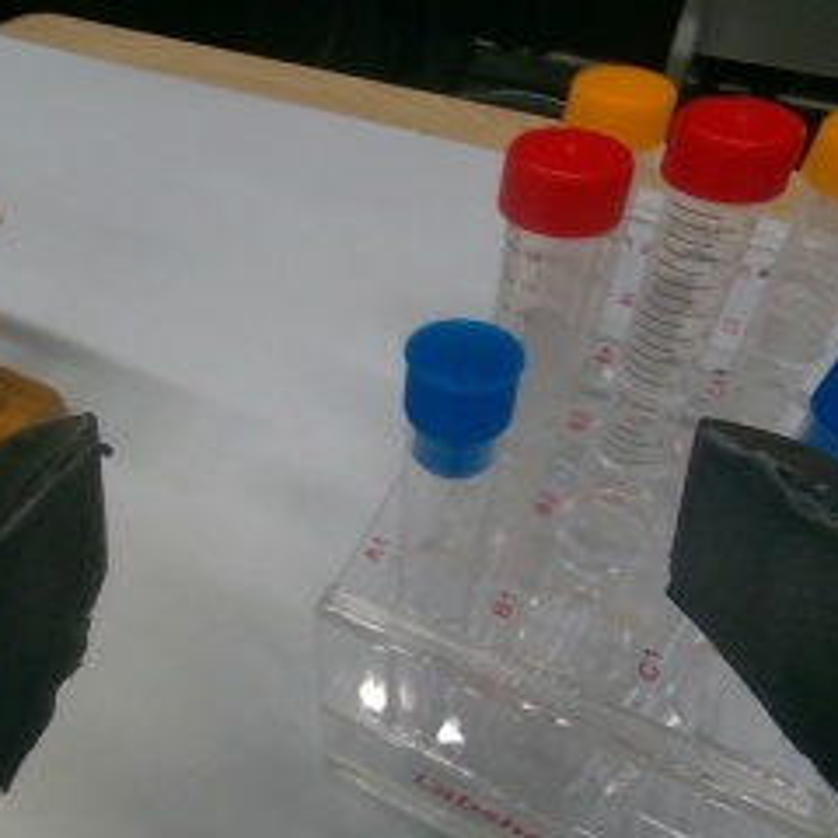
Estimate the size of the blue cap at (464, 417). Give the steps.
Actual size ~ 2.2 cm
Edge pixels: (464, 322), (464, 476)
Apparent size = 476 - 322 = 154 px
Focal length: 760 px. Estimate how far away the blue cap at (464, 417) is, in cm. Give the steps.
Depth = focal length * actual size / apparent size = 760 * 2.2 / 154 = 10.9 cm
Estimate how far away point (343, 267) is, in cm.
32.2
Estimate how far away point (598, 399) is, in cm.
16.4
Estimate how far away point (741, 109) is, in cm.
13.1
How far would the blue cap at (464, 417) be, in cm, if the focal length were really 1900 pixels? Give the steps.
Depth = focal length * actual size / apparent size = 1900 * 2.2 / 154 = 27.1 cm
